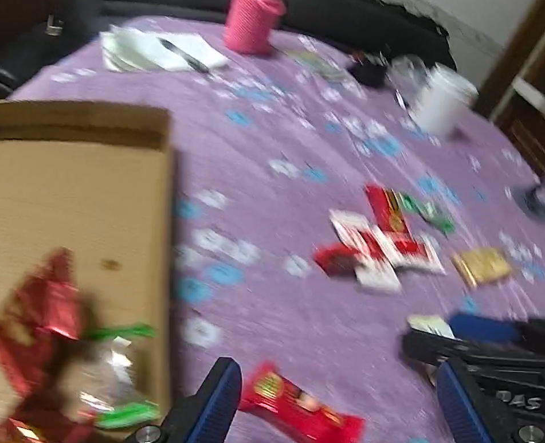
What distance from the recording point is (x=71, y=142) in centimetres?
27.7

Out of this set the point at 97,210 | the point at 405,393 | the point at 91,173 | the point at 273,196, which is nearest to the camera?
the point at 405,393

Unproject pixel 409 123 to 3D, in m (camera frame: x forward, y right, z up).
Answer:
(0.536, 0.218, 0.168)

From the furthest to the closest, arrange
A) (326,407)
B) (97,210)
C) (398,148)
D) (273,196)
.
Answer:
1. (398,148)
2. (273,196)
3. (97,210)
4. (326,407)

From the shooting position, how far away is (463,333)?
8.87 inches

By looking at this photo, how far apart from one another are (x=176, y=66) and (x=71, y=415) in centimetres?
44.7

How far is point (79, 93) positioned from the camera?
0.343 metres

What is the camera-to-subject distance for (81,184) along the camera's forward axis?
24.6cm

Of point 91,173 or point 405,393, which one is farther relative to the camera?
point 91,173

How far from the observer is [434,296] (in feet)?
0.868

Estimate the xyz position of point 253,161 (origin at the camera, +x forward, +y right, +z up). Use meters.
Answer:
(0.332, -0.019, 0.056)

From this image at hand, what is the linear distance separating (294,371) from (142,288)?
4.07 inches

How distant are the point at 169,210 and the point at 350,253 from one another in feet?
0.449

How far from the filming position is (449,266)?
29.9cm

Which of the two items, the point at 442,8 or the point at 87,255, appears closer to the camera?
the point at 87,255

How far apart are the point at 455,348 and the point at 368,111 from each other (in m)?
0.425

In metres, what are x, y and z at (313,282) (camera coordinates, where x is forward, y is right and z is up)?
(0.243, 0.028, -0.043)

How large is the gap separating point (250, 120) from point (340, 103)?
0.158 m

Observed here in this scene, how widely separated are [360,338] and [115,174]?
225 millimetres

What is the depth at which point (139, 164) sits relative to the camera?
0.923 feet

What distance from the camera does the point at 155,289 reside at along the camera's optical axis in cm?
19.5

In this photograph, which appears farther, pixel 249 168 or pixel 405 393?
pixel 249 168

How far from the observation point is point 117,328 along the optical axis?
177 mm
